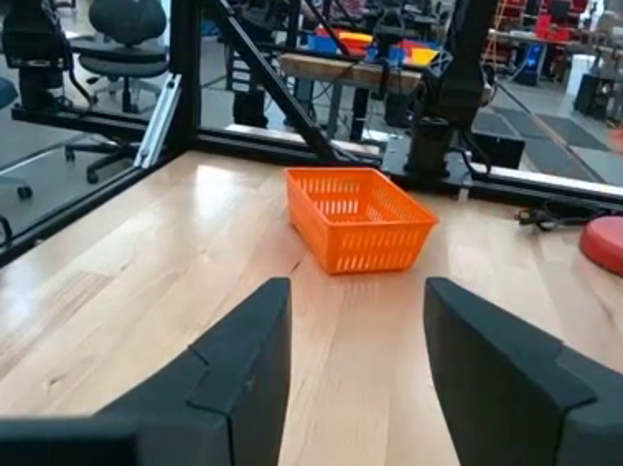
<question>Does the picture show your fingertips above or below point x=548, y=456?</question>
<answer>above</answer>
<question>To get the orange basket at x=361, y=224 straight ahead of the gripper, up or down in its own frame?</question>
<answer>down</answer>
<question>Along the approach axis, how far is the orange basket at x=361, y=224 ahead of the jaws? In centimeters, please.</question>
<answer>34.9 cm</answer>
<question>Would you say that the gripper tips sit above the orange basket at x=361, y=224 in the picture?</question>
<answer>no</answer>
